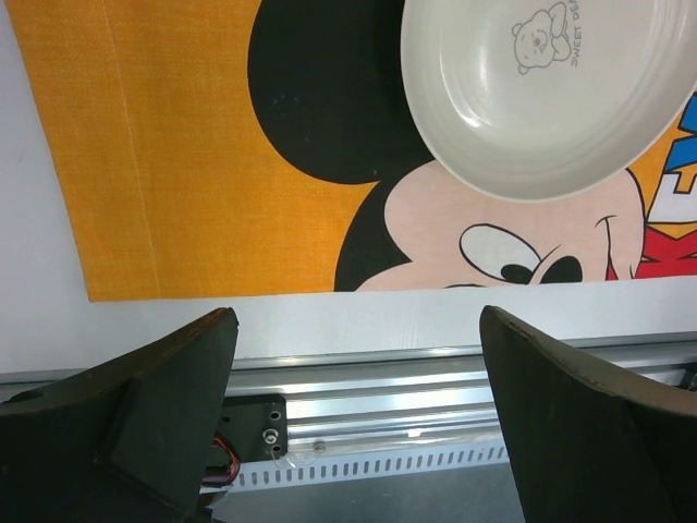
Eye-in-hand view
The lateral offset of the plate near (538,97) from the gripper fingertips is 11.8 cm right.
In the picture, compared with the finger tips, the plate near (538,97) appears higher.
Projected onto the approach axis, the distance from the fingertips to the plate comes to 18.1 cm.
